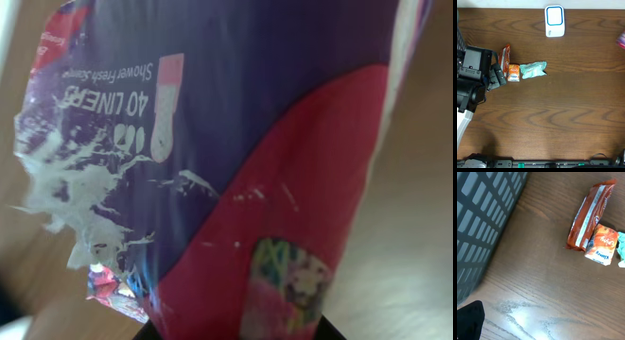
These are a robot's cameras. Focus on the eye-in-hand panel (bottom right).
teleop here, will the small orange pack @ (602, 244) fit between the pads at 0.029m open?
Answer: no
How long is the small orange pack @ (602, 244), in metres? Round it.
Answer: It comes to about 0.07m.
